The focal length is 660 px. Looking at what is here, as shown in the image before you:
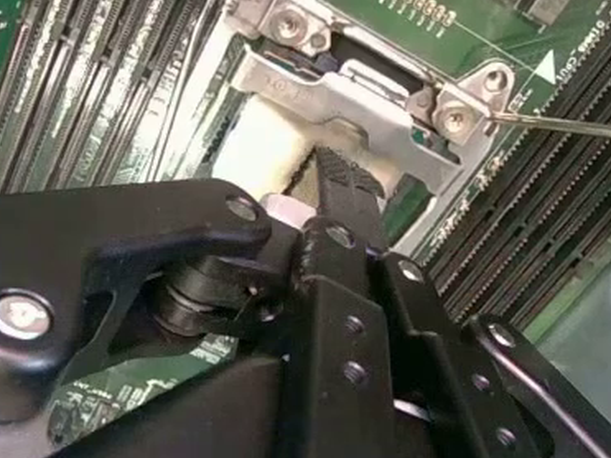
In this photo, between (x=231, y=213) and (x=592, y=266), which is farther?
(x=592, y=266)

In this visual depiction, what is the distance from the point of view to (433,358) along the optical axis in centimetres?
9.8

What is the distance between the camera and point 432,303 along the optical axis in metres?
0.119

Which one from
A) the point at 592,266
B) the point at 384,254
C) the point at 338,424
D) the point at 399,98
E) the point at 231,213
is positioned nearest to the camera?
the point at 338,424

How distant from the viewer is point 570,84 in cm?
16.2

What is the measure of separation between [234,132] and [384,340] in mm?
82

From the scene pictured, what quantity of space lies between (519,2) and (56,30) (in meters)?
0.108

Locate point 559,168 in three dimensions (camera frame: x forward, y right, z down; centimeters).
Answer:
(17.0, 6.5, -1.6)

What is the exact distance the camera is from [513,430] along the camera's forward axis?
0.287 feet

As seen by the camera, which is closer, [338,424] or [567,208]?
[338,424]

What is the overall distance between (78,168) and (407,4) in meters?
0.092

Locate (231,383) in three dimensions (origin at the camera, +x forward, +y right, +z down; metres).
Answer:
(0.078, -0.009, 0.018)

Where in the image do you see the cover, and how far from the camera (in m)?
(374,101), 0.156 m

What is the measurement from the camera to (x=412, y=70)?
157mm

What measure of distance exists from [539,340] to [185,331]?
0.130 meters

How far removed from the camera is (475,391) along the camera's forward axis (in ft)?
0.302

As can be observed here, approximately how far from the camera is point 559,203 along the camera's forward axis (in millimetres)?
178

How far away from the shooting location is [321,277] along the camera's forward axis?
101 millimetres
